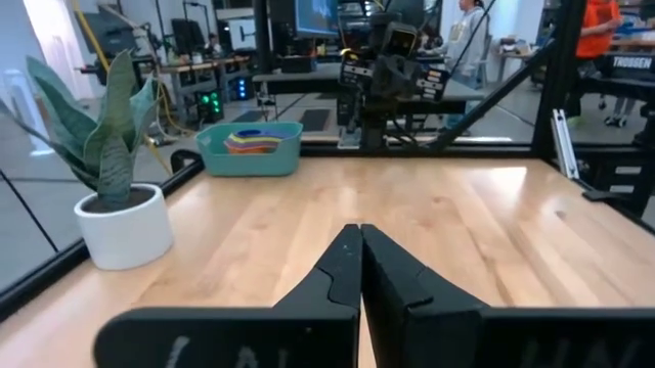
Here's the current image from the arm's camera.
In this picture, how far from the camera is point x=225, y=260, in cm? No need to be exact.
41 cm.
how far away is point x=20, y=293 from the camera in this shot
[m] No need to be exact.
0.34 m.
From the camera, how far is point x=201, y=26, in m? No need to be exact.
4.22 m.
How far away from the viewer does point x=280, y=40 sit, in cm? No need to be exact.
113 cm.
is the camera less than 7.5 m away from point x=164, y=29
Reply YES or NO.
YES.
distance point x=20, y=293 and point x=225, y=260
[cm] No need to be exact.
21 cm.
